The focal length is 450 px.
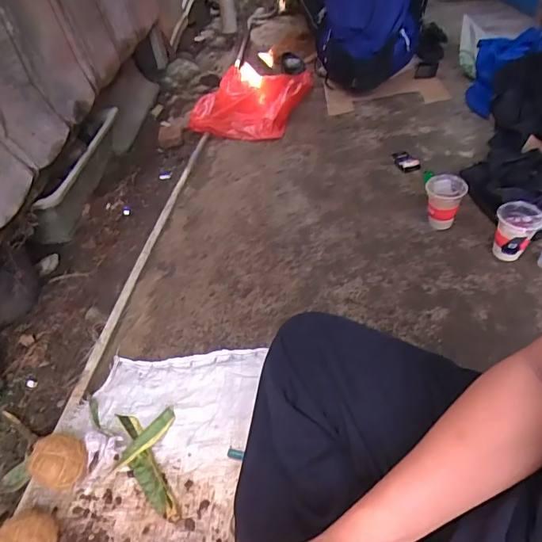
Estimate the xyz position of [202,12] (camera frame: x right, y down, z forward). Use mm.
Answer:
(-275, -1037, 1807)

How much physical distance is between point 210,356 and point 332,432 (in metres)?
0.445

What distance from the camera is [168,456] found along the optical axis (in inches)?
30.78

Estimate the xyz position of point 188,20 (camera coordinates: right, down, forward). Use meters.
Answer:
(-0.320, -0.977, 1.756)

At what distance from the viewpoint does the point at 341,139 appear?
64.44 inches

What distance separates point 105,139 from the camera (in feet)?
4.388

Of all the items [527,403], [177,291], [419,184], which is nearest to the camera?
[527,403]

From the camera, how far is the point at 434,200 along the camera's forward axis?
1099mm

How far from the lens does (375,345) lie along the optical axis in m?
0.538

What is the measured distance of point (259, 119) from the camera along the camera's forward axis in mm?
1706

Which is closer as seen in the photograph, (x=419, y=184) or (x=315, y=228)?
(x=315, y=228)

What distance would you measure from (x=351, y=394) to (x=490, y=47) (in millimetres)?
1818

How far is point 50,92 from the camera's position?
38.13 inches

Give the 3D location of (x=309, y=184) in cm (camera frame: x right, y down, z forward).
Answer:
(11.9, -26.9, 139.7)

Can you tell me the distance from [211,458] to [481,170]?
111.9 cm

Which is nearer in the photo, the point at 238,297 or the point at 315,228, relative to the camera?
the point at 238,297

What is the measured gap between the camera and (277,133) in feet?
5.496

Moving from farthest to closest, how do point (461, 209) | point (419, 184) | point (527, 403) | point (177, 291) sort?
point (419, 184)
point (461, 209)
point (177, 291)
point (527, 403)

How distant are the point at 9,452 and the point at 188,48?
1.802 meters

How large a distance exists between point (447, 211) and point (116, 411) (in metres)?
0.879

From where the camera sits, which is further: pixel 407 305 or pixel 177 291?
pixel 177 291

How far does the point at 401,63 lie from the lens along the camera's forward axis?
2076 mm

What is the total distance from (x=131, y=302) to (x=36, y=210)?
1.016 ft
